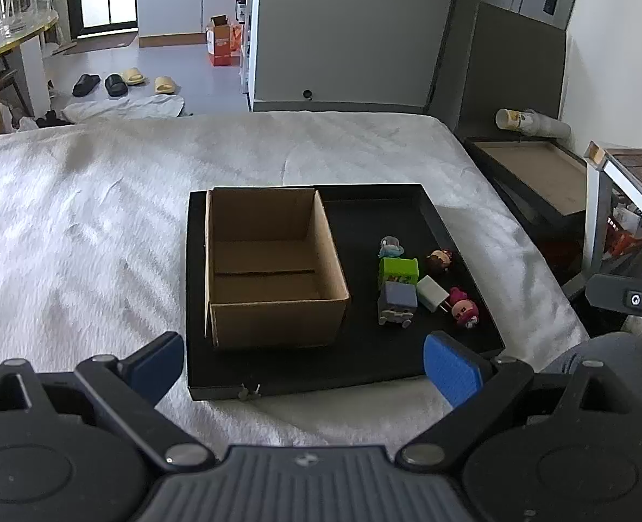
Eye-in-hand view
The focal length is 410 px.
Estimate the distance from the camera to the white charger at column 433, row 293. Reply in plain English.
Answer:
Its depth is about 56.9 centimeters.
I need to know if the grey-blue toy at column 398, row 303 is closer than 30 centimeters to the camera. Yes or no?
Answer:
no
If you stretched a string from the empty open cardboard box at column 273, row 268 straight to the pale blue figurine at column 391, row 246, how long would it be? Reply in plain English.
Answer:
Just about 18.4 centimeters.
